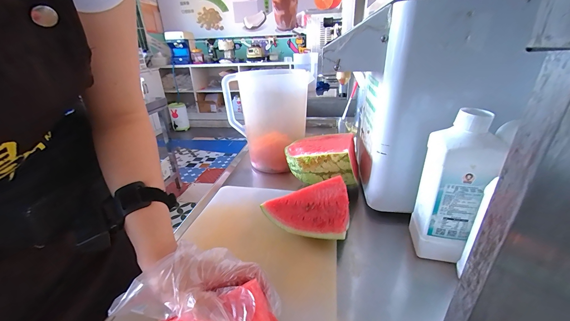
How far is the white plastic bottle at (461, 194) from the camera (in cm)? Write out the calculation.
Opposite edges: (481, 108), (424, 259)
Real span ~ 24.2 cm
Apparent span = sqrt((481 - 424)**2 + (259 - 108)**2) = 161 px
Focal length ~ 240 px
Depth = focal length * real span / apparent span = 240 * 24.2 / 161 = 36.1 cm
